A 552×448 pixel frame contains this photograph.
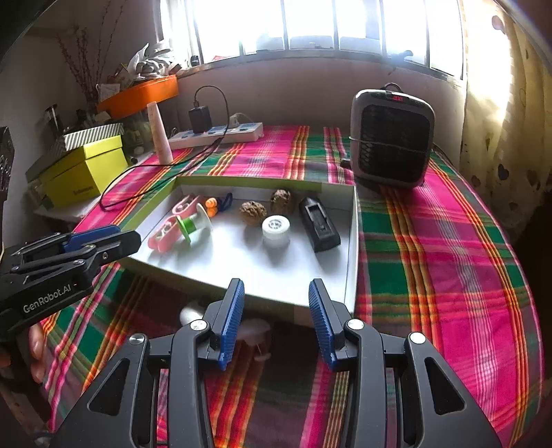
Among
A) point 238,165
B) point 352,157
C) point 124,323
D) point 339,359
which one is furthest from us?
point 238,165

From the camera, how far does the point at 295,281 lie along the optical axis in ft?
0.583

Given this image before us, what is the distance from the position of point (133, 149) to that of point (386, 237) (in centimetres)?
69.3

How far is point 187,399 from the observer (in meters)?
0.042

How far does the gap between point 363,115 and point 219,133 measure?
334 millimetres

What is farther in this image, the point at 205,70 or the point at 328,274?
the point at 205,70

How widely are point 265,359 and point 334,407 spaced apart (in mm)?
60

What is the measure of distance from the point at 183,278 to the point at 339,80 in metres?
0.593

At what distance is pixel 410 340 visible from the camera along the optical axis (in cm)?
6.2

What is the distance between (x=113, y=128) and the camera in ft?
1.295

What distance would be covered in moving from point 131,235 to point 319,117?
0.568 m

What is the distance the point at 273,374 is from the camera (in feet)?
0.406

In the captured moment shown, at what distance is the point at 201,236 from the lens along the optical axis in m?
0.228

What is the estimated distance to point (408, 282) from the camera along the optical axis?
0.161 meters

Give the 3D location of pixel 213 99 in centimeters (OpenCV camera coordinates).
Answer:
(-19.1, -41.9, 56.0)

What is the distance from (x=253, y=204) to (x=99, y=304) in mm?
213

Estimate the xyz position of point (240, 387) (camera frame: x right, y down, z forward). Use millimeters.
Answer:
(-23, 108, 117)

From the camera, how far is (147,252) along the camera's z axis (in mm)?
217

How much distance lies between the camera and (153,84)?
416 millimetres

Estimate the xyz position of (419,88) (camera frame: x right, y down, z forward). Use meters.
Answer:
(0.407, -0.403, 0.388)

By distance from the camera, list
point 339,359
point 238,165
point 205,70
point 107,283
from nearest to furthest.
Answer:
point 339,359 → point 107,283 → point 238,165 → point 205,70

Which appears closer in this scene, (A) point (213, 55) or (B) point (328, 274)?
(B) point (328, 274)
